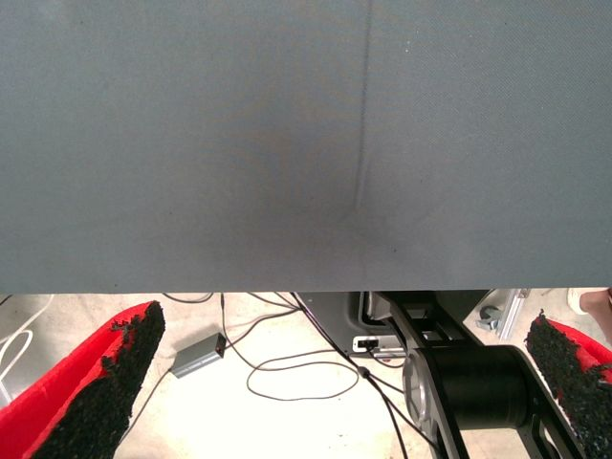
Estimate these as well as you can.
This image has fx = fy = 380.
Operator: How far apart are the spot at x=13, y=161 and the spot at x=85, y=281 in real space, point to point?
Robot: About 9.2cm.
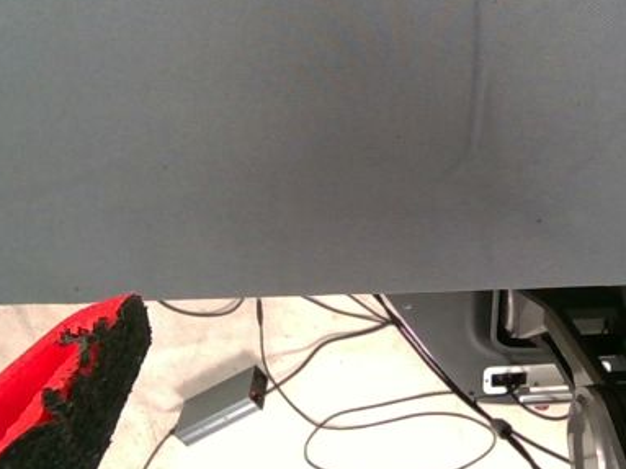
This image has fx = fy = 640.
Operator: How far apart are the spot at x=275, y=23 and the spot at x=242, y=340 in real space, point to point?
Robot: About 131.3cm.
